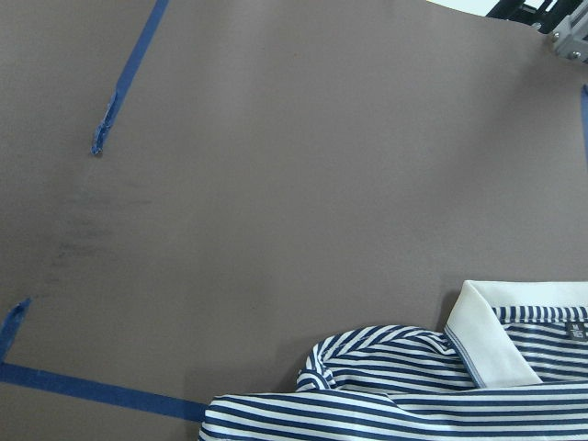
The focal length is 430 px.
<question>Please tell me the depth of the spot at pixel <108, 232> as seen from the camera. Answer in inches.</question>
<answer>11.0 inches</answer>
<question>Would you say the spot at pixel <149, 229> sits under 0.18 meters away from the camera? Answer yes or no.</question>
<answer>no</answer>
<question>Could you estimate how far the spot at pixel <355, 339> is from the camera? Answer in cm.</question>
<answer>27.6 centimeters</answer>
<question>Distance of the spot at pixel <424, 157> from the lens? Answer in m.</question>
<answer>0.347 meters</answer>
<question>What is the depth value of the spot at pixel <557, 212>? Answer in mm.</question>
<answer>348 millimeters</answer>
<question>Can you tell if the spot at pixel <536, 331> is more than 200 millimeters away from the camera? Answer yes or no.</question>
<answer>yes</answer>
